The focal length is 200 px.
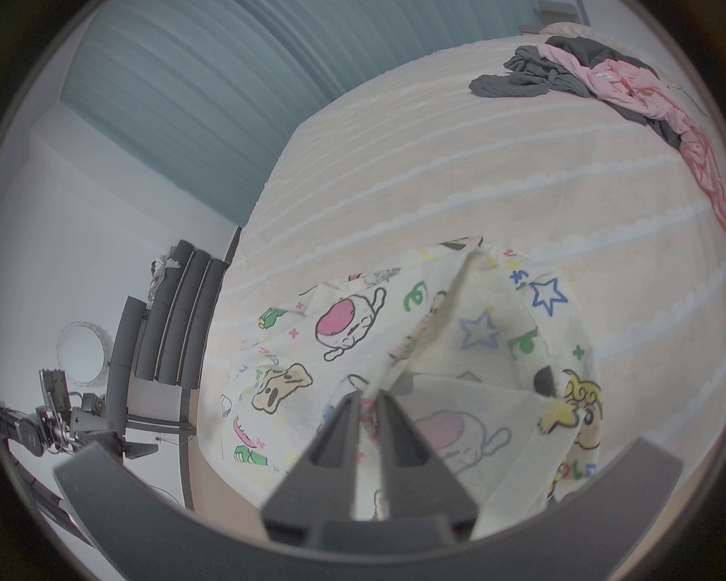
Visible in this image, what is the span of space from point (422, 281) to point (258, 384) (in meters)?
0.139

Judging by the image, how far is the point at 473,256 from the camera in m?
0.102

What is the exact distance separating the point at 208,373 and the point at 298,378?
0.342m

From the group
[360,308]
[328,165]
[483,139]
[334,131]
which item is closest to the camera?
[360,308]

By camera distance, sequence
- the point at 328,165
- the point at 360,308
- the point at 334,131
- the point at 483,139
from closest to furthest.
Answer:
the point at 360,308
the point at 483,139
the point at 328,165
the point at 334,131

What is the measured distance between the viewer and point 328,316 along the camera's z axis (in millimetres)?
131

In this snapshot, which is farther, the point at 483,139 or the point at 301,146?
the point at 301,146

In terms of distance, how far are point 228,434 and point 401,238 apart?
26.9 centimetres

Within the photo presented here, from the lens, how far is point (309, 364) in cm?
12.5

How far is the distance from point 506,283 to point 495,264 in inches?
0.97

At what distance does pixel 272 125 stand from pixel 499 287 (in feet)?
5.636

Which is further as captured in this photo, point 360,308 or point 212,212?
point 212,212

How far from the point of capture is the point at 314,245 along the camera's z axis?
0.873 feet

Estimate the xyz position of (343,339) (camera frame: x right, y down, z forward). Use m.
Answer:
(-0.012, 0.029, 0.117)

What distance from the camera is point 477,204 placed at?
158 millimetres

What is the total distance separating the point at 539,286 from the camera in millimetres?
99

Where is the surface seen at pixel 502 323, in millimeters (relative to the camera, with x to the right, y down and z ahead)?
(69, 16, 83)

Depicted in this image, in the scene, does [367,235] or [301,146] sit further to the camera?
[301,146]

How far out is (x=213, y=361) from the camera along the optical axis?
0.317 meters

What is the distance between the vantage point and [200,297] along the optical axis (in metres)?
1.382

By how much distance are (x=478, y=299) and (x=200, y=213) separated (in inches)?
89.32

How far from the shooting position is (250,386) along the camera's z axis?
0.138 metres

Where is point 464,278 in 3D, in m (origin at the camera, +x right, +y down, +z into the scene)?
(0.054, -0.007, 0.097)
